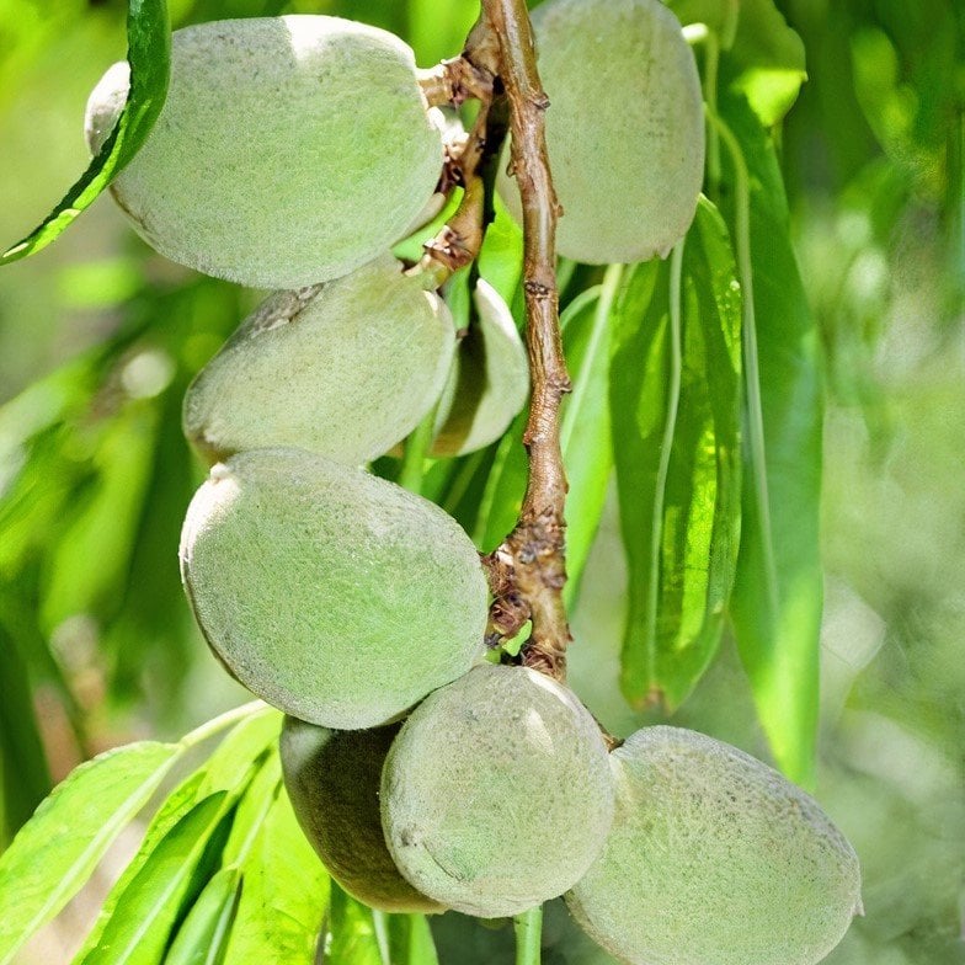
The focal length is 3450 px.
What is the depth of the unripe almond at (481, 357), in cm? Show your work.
Opposite edges: (484, 280), (435, 458)
True size ≈ 2.3 cm
Apparent size = √((484 - 435)² + (458 - 280)²) = 185 px
Distance = focal length × true size / apparent size = 3450 × 2.3 / 185 = 42.9 cm
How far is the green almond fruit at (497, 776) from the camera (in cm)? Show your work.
Opposite edges: (492, 664), (492, 919)
True size ≈ 2.8 cm
Apparent size = 919 - 664 = 255 px
Distance = focal length × true size / apparent size = 3450 × 2.8 / 255 = 37.9 cm
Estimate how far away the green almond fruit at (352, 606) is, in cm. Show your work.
Opposite edges: (184, 588), (488, 588)
True size ≈ 3.4 cm
Apparent size = 488 - 184 = 304 px
Distance = focal length × true size / apparent size = 3450 × 3.4 / 304 = 38.6 cm
